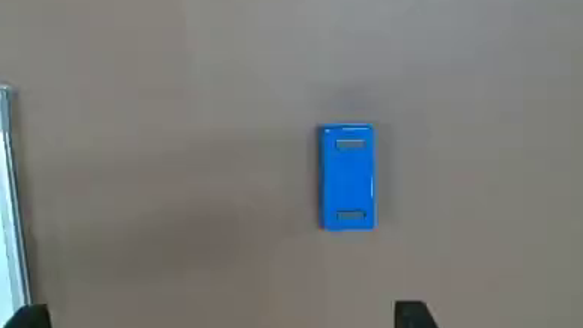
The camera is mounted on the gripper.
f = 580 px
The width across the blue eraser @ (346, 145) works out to 5.3cm.
